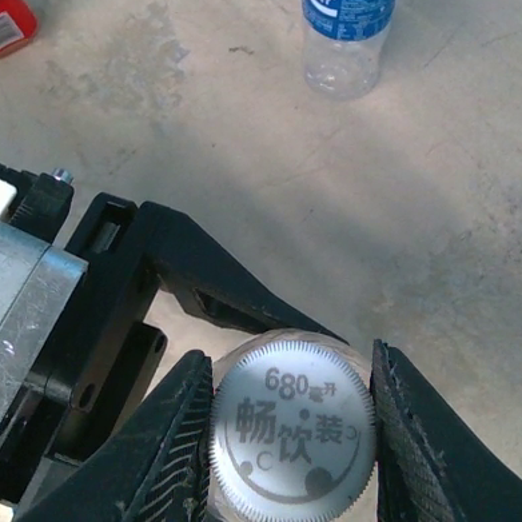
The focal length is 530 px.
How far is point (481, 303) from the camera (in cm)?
35.4
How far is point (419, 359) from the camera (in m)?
0.341
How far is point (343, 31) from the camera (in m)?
0.350
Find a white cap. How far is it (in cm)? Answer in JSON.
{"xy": [291, 431], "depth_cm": 8.6}
